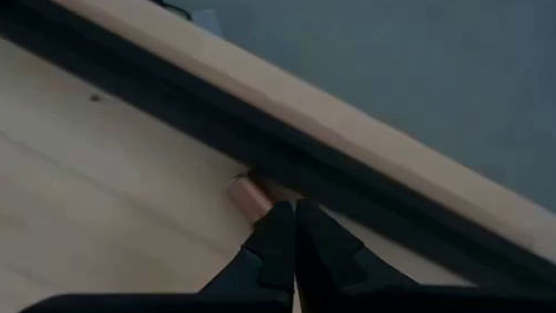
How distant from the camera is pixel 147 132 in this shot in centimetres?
14.3

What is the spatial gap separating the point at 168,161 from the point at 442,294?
0.12 m

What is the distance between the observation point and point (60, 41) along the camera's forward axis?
0.13m

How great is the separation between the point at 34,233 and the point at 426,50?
178 millimetres

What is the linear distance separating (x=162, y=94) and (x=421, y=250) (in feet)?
0.38

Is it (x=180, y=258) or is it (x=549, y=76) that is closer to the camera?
(x=180, y=258)

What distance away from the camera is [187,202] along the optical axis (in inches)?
5.61

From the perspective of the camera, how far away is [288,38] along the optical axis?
15.3cm

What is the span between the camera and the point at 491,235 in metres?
0.14

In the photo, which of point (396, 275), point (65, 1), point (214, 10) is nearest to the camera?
point (396, 275)

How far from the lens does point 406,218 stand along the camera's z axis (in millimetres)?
138

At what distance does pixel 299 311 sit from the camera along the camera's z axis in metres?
0.14

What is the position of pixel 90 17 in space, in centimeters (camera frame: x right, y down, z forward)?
(-6.9, -5.1, 12.8)

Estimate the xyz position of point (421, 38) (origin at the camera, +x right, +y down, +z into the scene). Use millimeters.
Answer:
(61, -51, 161)

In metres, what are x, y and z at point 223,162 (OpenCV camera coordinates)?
(-0.022, 0.002, 0.145)

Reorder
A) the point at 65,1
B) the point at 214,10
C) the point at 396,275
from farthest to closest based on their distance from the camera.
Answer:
1. the point at 214,10
2. the point at 65,1
3. the point at 396,275

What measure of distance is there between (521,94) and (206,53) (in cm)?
13.5

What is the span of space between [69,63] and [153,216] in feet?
0.22

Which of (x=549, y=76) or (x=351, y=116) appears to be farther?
(x=549, y=76)

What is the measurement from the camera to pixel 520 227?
5.69 inches

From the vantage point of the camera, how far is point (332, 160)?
13.4cm

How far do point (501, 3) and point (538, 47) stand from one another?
0.03 metres
